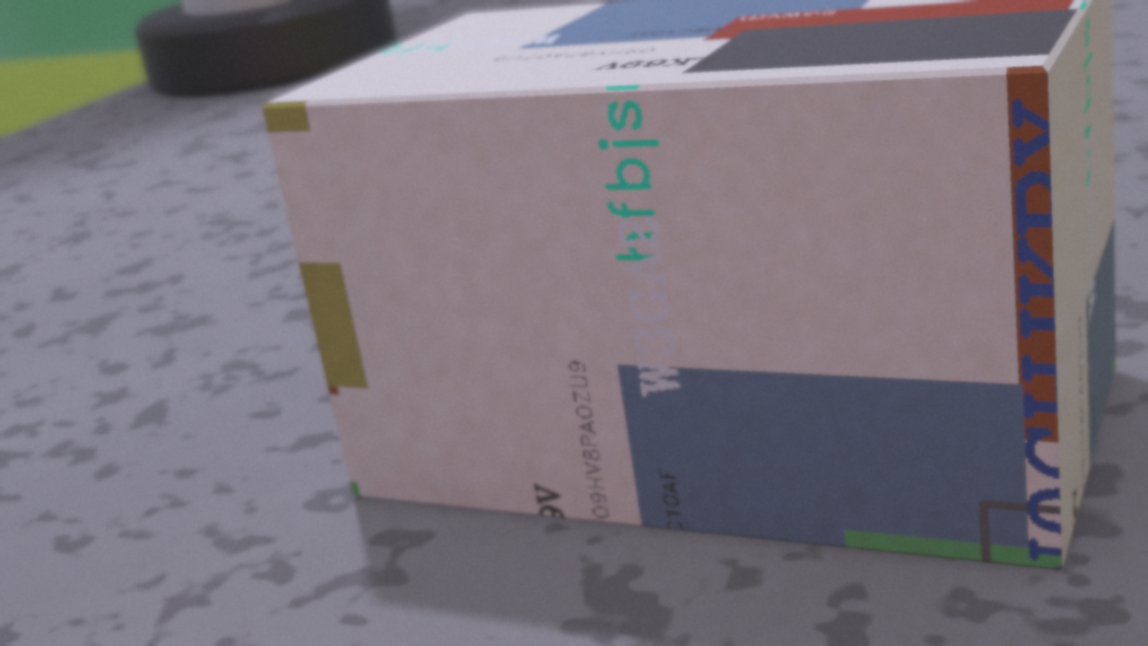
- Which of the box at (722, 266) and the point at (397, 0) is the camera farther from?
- The point at (397, 0).
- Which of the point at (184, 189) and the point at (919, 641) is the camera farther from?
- The point at (184, 189).
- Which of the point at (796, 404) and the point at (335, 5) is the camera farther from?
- The point at (335, 5).
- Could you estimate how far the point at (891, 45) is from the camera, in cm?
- Approximately 20.7 centimetres.
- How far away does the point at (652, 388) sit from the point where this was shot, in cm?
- Approximately 22.7 centimetres.
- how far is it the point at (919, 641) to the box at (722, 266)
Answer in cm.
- Approximately 6.1 centimetres.
